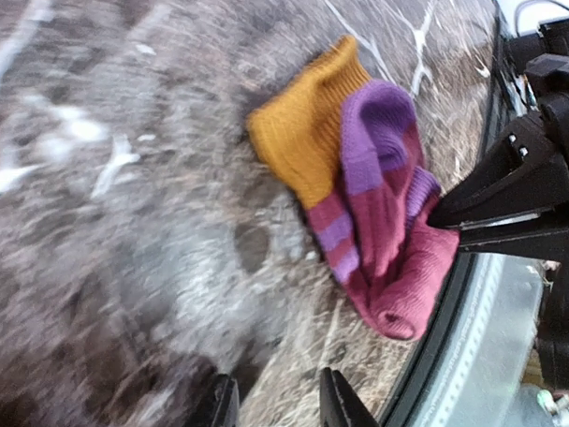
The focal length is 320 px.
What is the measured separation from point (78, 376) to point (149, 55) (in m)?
0.097

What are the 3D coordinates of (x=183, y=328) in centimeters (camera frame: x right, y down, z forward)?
(-3.1, 3.5, 9.1)

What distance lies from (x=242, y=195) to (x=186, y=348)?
53 mm

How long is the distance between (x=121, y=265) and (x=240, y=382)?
2.30 inches

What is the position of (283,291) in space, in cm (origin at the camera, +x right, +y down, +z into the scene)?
(0.0, 2.8, 11.4)

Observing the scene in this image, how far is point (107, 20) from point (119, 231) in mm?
65

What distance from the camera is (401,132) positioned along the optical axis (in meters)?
0.139

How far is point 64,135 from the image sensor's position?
7.0 cm

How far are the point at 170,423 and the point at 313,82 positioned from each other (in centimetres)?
13.1

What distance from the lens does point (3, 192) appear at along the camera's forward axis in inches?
2.36

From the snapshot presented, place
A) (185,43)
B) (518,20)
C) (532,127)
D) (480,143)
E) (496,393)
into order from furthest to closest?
1. (518,20)
2. (496,393)
3. (480,143)
4. (532,127)
5. (185,43)

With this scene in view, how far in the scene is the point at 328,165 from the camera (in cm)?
11.8

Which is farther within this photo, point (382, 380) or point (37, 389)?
point (382, 380)

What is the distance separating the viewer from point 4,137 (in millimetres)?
60

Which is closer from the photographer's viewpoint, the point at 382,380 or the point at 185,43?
the point at 185,43

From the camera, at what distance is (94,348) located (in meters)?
0.074

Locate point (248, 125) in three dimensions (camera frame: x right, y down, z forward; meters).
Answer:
(-0.012, -0.030, 0.106)

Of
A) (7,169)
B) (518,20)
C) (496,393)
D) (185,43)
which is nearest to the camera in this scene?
(7,169)

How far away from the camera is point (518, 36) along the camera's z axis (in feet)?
1.070

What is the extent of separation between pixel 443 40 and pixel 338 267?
0.218m

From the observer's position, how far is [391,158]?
13.3cm

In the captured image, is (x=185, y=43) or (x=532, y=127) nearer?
(x=185, y=43)

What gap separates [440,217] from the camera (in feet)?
0.462
